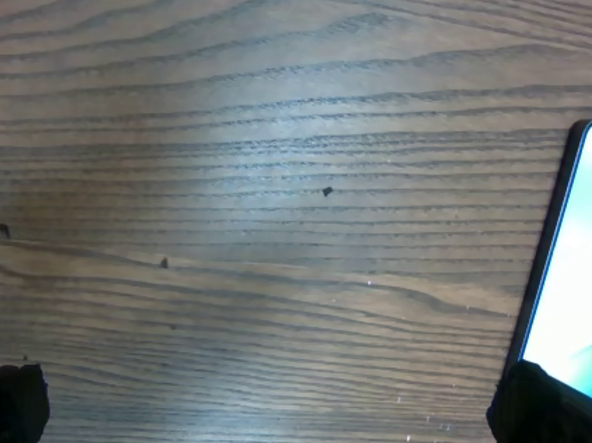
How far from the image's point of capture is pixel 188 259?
20.1 centimetres

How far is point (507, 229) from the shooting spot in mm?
236

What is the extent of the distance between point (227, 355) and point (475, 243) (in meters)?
0.133

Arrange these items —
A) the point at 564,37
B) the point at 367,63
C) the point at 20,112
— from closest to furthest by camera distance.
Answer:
the point at 20,112
the point at 367,63
the point at 564,37

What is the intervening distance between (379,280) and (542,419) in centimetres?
14.0

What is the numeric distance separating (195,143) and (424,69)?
111 millimetres

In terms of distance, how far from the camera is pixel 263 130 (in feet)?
0.662

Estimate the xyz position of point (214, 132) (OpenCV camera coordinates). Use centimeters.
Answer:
(-3.6, -3.9, 19.7)

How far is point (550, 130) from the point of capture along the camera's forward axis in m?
0.235

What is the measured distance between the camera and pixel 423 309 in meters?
0.231

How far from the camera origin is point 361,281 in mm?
221

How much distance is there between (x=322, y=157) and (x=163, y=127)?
0.072m

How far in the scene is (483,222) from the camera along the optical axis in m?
0.233

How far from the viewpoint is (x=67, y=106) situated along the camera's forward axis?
0.181 metres

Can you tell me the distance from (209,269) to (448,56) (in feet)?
0.484

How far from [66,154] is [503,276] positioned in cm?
21.6

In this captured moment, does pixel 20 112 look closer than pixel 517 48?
Yes

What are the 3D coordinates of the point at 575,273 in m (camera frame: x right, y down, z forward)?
(0.140, 0.026, 0.240)

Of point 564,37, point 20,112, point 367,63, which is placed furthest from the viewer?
point 564,37

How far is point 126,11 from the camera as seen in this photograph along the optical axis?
0.600 ft

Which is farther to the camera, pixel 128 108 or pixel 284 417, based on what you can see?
pixel 284 417

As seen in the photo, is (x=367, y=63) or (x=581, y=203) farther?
(x=581, y=203)

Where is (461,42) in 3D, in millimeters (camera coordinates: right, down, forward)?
(76, -83, 219)
